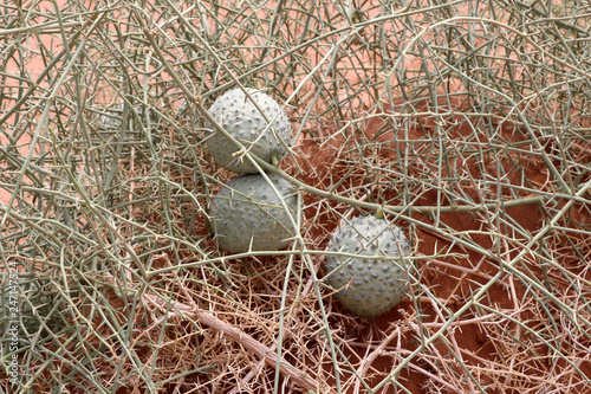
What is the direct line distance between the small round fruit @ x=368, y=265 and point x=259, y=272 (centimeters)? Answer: 14.7 cm
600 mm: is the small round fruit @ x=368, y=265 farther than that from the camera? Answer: yes
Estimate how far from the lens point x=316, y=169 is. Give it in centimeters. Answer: 127.6 cm
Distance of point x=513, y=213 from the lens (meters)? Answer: 1.245 m
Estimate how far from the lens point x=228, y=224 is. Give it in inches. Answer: 44.9 in
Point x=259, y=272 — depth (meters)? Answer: 1.173 m
